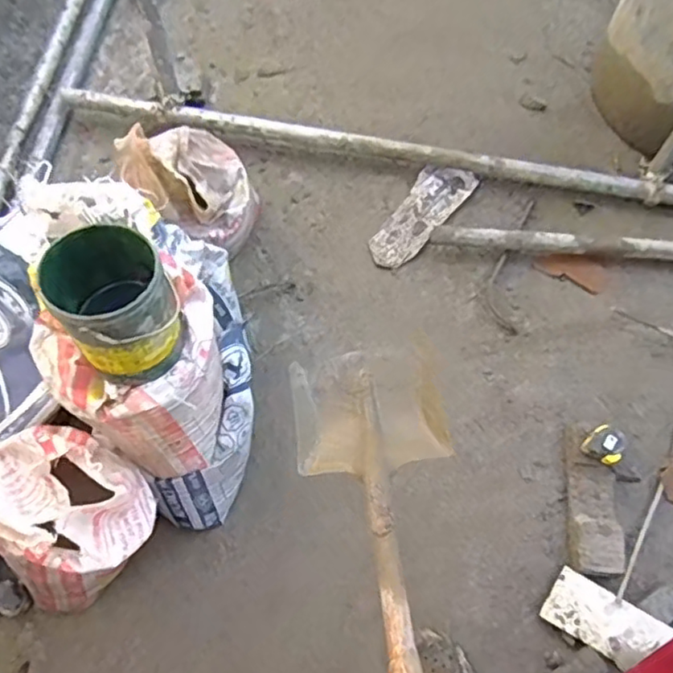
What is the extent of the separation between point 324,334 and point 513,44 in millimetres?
1129

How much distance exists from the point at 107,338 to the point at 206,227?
584 mm

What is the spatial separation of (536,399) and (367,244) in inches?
23.22

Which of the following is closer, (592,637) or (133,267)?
(133,267)

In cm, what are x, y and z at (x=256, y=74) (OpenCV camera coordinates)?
(-23.3, -75.5, 195.2)

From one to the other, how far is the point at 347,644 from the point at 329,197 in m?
1.149

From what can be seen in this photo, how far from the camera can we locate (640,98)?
1.739 m

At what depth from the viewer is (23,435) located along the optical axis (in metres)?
1.098

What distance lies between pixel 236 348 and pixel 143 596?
0.576 meters

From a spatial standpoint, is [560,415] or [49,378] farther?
[560,415]

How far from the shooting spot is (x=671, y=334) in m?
1.587

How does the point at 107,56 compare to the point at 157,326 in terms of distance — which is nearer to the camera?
the point at 157,326

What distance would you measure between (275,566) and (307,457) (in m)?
0.534

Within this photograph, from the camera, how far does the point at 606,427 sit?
1.387 m

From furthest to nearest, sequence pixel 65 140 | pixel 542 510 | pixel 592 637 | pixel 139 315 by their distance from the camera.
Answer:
pixel 65 140 → pixel 542 510 → pixel 592 637 → pixel 139 315

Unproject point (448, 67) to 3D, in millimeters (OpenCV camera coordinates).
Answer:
(334, -791, 1993)

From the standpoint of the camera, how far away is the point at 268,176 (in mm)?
1785

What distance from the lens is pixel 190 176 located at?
4.452 feet

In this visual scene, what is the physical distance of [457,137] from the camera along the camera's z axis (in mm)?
1852

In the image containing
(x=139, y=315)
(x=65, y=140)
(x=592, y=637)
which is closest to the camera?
(x=139, y=315)

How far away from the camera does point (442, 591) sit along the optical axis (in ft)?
4.426

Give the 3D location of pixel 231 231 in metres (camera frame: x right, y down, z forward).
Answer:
(-0.239, -0.231, 1.467)

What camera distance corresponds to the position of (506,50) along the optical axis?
2.015m
